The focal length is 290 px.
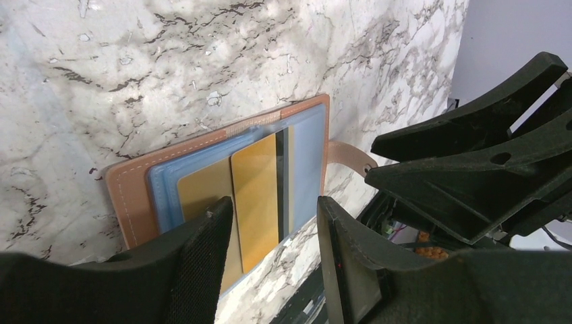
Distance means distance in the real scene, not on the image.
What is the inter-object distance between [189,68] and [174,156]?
3.9 centimetres

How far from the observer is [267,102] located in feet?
0.569

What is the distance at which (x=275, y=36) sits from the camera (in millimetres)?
162

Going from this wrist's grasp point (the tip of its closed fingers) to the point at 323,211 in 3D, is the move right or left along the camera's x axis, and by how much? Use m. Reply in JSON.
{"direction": "right", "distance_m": 0.022}

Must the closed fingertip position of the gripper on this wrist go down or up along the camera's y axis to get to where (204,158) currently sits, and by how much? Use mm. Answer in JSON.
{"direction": "up", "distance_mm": 22}

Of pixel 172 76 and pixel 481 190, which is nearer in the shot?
pixel 172 76

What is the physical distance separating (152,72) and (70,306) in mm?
96

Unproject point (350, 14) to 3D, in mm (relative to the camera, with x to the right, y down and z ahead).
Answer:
(45, -111, 214)

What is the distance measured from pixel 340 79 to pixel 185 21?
0.139 meters

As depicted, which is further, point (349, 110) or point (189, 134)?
point (349, 110)

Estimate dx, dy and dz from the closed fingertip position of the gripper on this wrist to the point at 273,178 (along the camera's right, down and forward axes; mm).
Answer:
(-2, -10, 38)

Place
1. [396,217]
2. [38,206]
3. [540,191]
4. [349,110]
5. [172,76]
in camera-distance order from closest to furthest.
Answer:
[38,206], [172,76], [540,191], [349,110], [396,217]

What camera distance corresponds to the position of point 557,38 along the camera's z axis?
0.458m

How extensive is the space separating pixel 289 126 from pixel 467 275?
0.157m

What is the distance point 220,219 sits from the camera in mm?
119

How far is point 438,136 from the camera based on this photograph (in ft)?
0.691

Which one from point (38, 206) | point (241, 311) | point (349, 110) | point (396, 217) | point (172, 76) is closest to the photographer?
point (38, 206)

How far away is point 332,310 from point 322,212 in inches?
1.49

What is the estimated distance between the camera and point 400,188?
20.3 cm

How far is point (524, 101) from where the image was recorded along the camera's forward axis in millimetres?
181

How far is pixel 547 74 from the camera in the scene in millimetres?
170

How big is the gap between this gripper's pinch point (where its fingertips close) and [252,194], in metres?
0.029

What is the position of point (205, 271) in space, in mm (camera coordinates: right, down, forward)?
(-28, 35, 97)

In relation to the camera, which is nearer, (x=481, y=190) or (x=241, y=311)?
(x=481, y=190)

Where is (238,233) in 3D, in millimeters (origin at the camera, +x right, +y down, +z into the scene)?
(-30, 40, 174)

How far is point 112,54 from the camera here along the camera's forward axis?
103mm

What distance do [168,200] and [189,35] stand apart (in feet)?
0.236
